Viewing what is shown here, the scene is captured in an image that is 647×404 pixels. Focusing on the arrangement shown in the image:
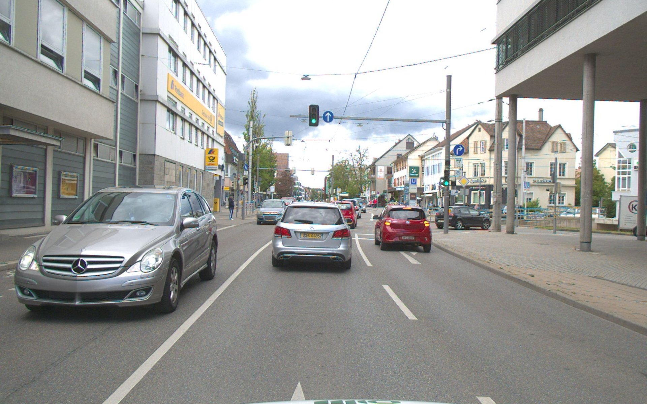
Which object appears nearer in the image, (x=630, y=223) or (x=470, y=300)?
(x=470, y=300)

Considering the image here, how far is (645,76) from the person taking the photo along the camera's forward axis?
2317 cm

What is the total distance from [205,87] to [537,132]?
162 feet

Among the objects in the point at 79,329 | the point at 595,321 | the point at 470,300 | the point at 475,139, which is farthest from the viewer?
the point at 475,139

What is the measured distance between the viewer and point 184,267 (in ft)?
25.7

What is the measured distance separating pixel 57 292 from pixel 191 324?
1847 millimetres

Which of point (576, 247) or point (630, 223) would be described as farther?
point (630, 223)

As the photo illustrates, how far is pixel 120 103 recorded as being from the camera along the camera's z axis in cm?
2691

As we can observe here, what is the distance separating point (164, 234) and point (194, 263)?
2.99ft

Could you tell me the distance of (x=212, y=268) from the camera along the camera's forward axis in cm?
1035

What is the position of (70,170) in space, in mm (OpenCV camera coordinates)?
(-10132, -1057, 21377)

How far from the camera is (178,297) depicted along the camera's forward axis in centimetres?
755

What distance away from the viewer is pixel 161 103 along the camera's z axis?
30752mm

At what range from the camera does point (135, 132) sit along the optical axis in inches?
1164

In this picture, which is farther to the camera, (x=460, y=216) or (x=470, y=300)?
(x=460, y=216)

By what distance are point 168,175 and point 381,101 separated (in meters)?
13.8

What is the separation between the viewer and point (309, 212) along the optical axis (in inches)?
453

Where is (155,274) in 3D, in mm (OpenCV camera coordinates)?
(-2245, 935, 7059)

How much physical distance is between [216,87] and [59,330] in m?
44.6

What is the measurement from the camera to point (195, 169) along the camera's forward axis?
4091 centimetres

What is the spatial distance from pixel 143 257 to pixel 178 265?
0.47 m

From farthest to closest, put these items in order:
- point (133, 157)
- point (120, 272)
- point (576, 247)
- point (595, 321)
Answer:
point (133, 157)
point (576, 247)
point (595, 321)
point (120, 272)

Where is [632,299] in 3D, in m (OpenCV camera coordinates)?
(5.43, 1.71, 9.75)
